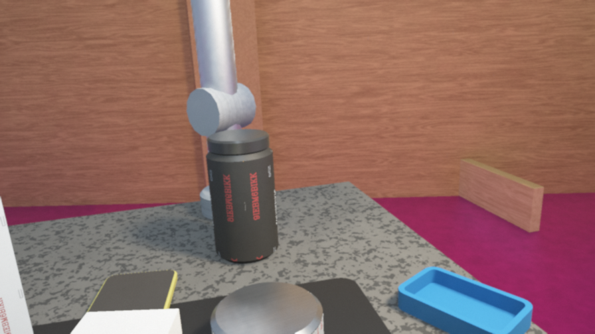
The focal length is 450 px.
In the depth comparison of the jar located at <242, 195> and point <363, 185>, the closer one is the jar located at <242, 195>.
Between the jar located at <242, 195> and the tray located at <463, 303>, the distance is 0.8 feet.
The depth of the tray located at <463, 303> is 1.3 feet.
